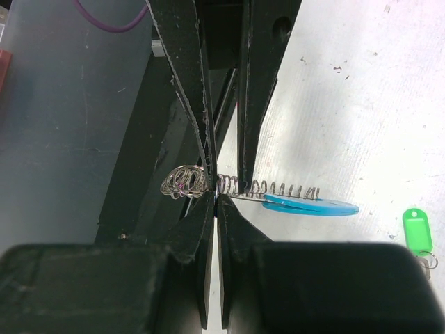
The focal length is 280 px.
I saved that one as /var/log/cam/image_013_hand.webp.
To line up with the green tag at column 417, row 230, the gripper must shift right.
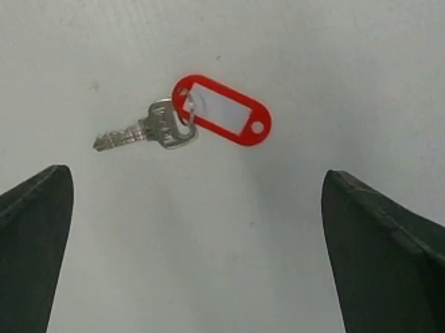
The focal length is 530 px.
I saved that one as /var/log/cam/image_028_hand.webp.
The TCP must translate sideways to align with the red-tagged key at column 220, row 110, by 0.010 metres right.
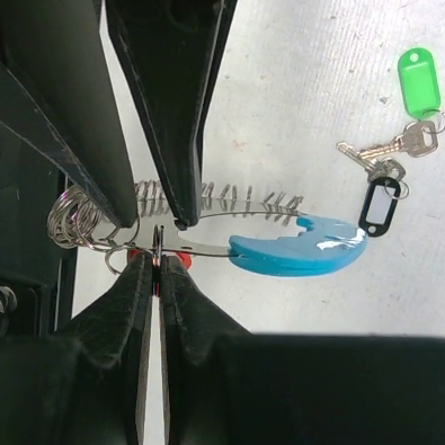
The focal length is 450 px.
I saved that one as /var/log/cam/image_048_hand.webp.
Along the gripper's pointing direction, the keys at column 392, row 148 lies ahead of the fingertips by 0.162 metres.
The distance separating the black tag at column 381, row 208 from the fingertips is 0.253 metres.
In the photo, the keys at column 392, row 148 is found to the right of the gripper.
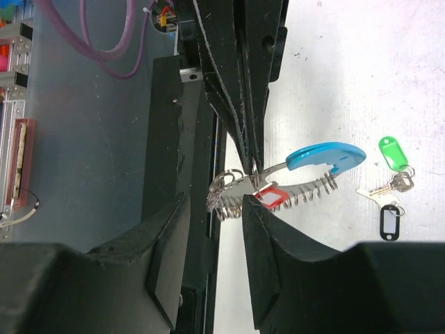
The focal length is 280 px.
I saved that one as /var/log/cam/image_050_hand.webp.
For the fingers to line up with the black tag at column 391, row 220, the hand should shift 0.227 metres right.
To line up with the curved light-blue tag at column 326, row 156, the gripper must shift right.
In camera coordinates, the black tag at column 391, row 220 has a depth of 0.357 metres.
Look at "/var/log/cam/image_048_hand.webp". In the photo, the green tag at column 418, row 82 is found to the right of the gripper.
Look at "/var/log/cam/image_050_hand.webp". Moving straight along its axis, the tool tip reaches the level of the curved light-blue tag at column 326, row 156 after 0.045 metres.
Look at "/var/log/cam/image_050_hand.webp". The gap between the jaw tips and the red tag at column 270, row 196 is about 0.068 metres.
